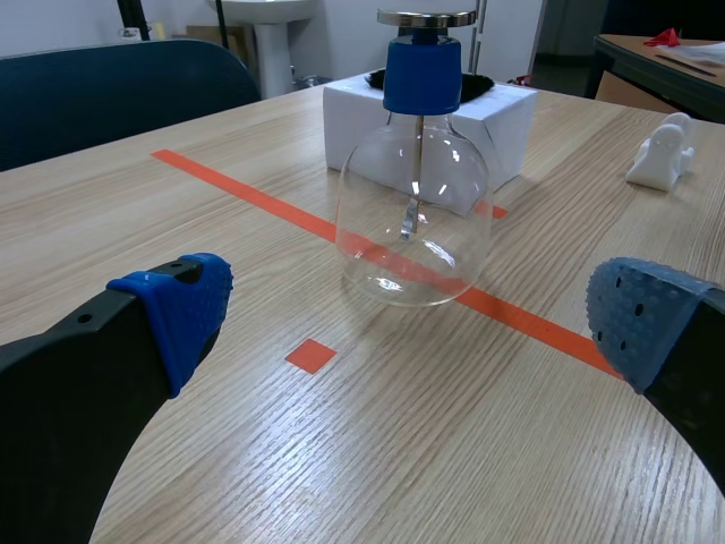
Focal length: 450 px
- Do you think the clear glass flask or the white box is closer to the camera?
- Closer: the clear glass flask
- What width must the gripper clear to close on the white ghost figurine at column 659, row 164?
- It's about 4 cm across.
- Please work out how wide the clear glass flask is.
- Around 8 cm across.
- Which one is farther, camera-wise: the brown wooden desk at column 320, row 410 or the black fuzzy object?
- The black fuzzy object is further away.
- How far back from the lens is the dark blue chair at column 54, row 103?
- 49 cm or so.
